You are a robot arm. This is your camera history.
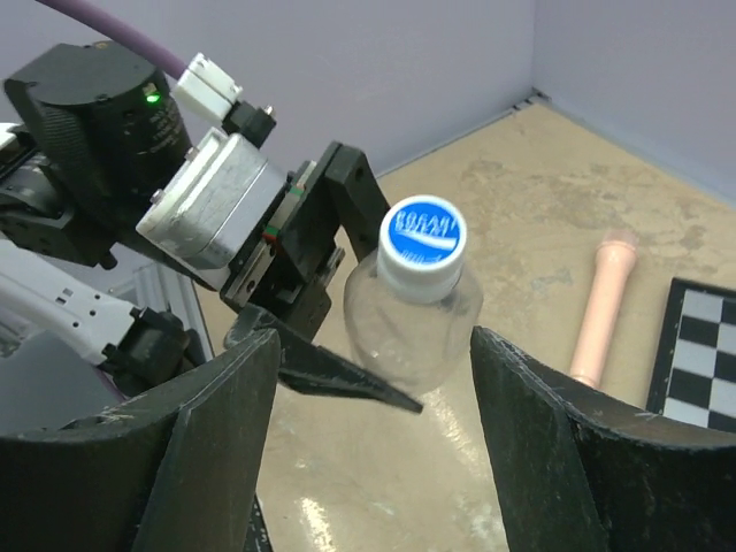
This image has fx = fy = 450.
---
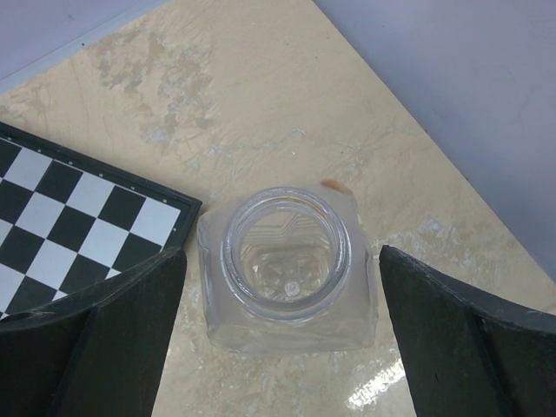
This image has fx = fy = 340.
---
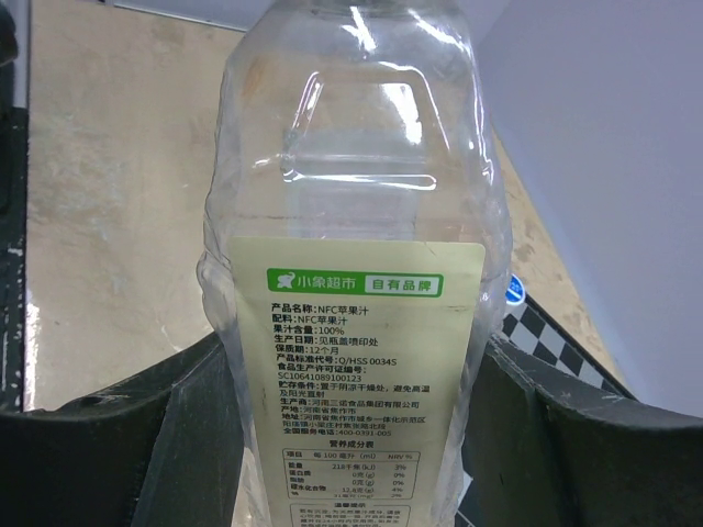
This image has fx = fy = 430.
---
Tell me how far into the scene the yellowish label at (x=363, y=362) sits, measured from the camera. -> ~0.101 metres
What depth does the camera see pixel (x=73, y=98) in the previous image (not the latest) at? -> ~0.373 metres
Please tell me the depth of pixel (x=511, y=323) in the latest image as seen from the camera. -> ~0.558 metres
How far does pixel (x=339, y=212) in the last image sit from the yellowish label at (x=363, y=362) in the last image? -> ~0.036 metres
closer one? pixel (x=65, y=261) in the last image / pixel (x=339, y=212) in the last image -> pixel (x=339, y=212) in the last image
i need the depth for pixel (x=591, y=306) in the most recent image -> ~0.674 metres
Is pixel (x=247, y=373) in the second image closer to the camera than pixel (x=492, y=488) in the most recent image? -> no
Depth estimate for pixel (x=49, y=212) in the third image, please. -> ~0.404 metres
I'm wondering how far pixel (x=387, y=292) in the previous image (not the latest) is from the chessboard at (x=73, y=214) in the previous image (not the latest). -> ~0.302 metres
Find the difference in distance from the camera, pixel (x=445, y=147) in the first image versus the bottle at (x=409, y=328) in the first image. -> ~0.629 metres
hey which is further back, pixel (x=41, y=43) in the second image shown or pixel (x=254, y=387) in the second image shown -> pixel (x=41, y=43) in the second image shown
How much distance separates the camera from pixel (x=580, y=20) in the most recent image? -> ~0.683 metres
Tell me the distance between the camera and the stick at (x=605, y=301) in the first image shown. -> ~0.512 metres
